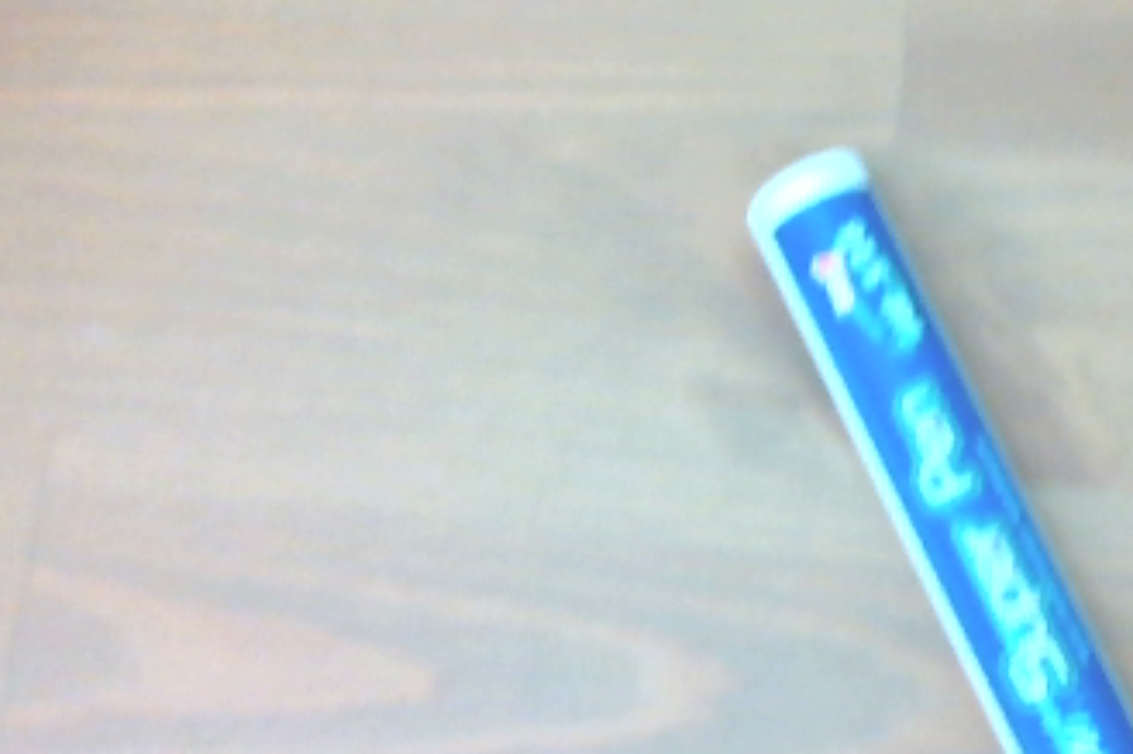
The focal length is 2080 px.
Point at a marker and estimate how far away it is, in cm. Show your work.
Position in the image: (986, 593)
Edges: (993, 727), (1107, 671)
Size in pixels = √((1107 - 993)² + (727 - 671)²) = 127 px
True size ≈ 1.6 cm
Distance = focal length · true size / size in pixels = 2080 · 1.6 / 127 = 26.2 cm
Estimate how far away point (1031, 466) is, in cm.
28.6
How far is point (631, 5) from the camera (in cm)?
30.4
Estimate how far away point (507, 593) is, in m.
0.285
